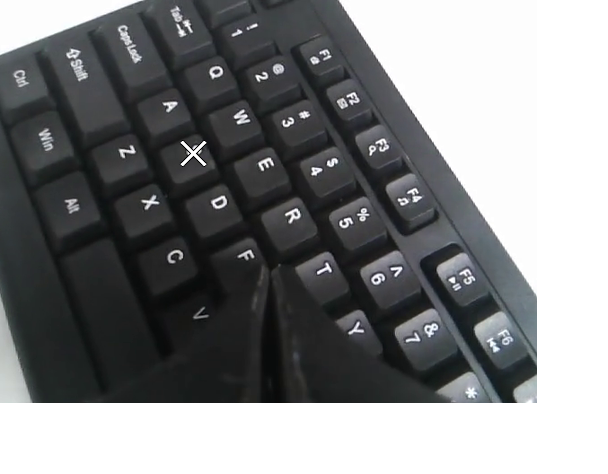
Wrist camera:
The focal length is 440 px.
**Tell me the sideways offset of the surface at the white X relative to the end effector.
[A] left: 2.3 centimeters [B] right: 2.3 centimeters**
A

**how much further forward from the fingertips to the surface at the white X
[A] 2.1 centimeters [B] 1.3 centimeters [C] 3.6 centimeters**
C

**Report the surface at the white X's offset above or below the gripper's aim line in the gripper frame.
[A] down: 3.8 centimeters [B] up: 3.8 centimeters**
B

